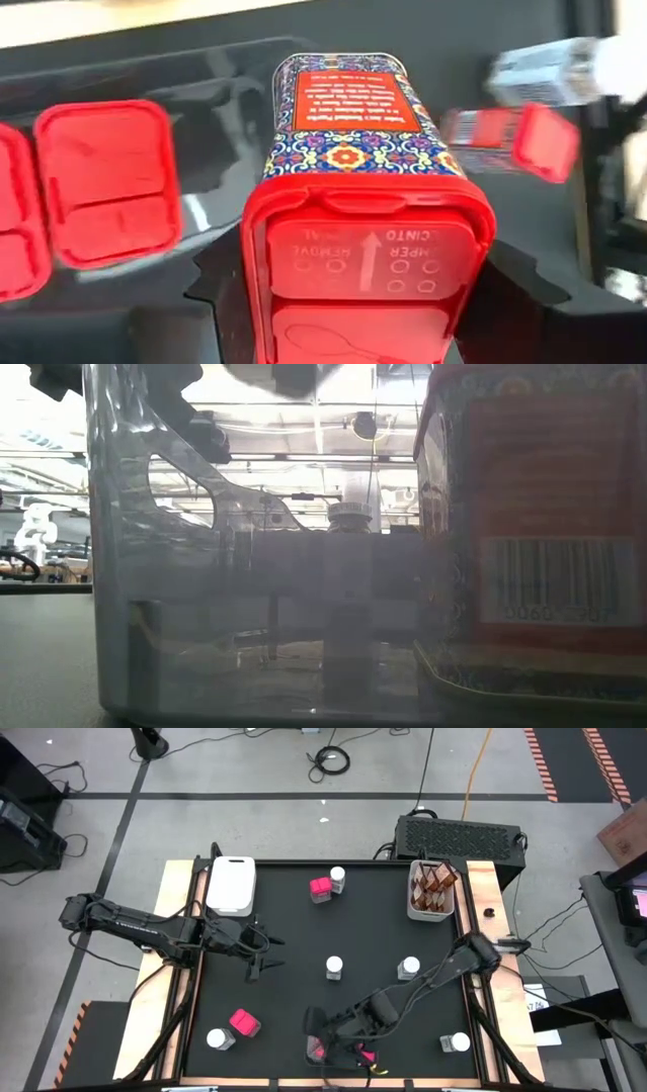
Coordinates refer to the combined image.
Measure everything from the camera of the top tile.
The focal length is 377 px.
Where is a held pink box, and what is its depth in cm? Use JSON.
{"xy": [348, 127], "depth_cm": 8.1}
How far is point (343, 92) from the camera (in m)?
0.098
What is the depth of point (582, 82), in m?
0.288
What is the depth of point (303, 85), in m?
0.102
